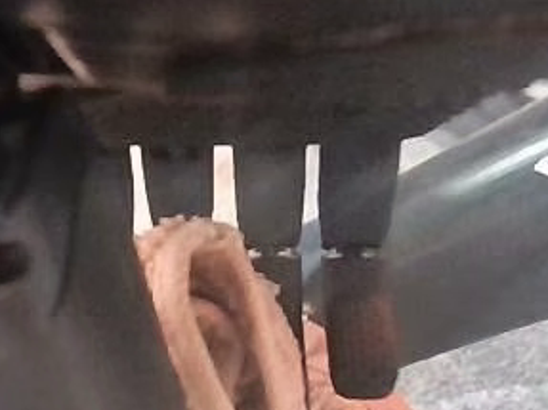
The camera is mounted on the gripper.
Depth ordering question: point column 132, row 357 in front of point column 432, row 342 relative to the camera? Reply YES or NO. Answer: YES
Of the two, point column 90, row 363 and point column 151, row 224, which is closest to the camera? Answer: point column 90, row 363
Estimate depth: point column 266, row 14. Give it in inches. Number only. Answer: 2.1
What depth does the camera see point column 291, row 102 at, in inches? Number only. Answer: 2.4
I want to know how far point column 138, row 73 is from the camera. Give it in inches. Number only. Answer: 2.2
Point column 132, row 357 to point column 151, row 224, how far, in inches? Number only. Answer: 2.1
